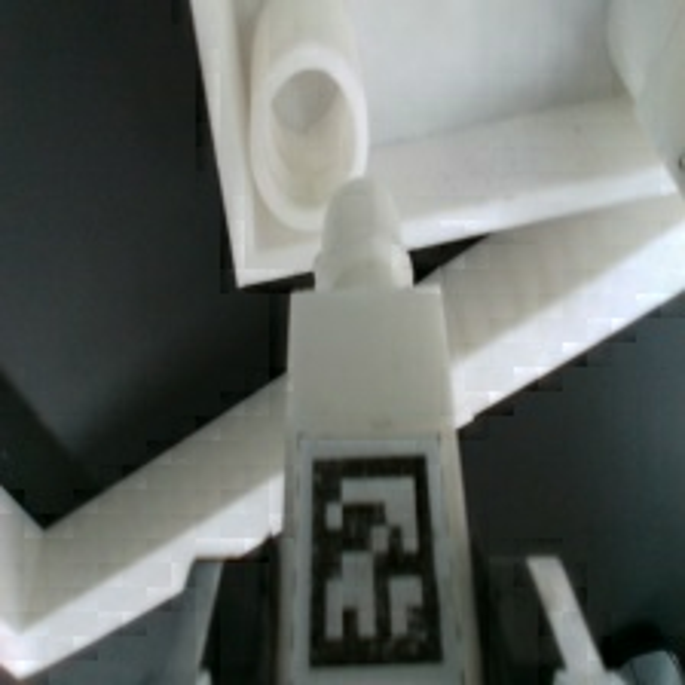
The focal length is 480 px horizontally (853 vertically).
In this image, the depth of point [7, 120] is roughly 15.2 cm.
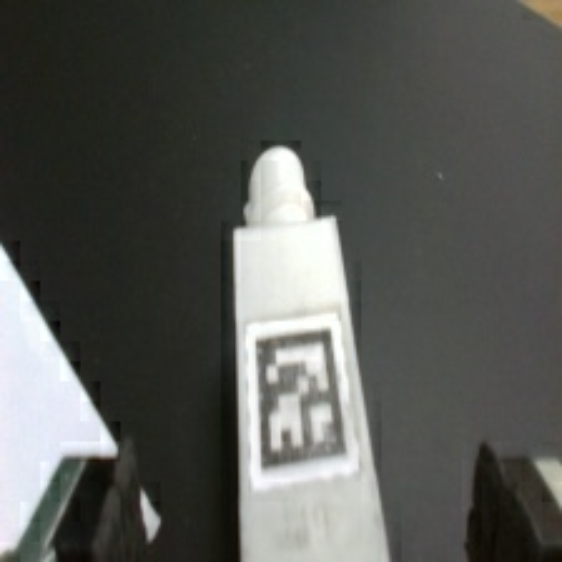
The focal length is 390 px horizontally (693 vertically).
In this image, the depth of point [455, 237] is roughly 15.5 cm.
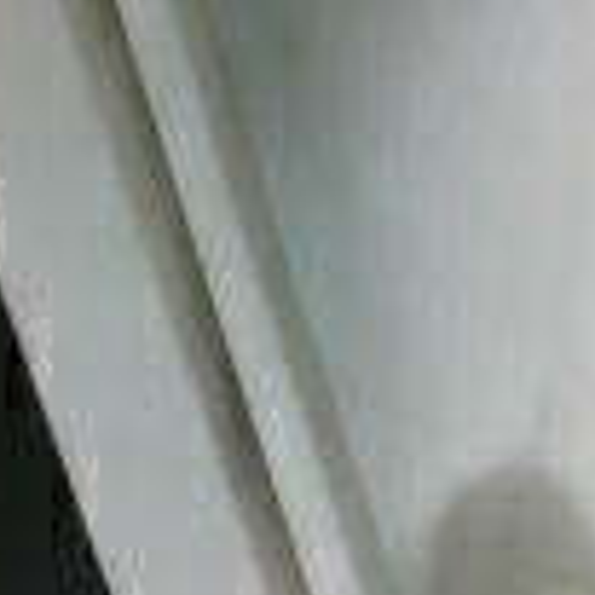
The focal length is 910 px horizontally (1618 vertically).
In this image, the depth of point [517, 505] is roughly 16.2 cm.
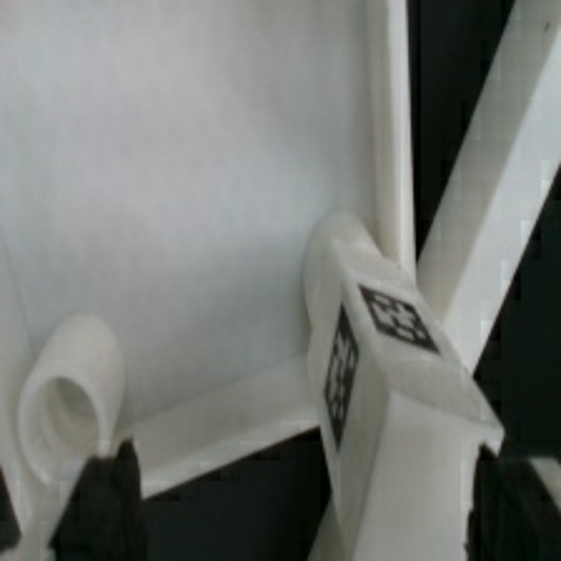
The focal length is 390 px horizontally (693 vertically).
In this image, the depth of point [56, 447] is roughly 16.0 cm.
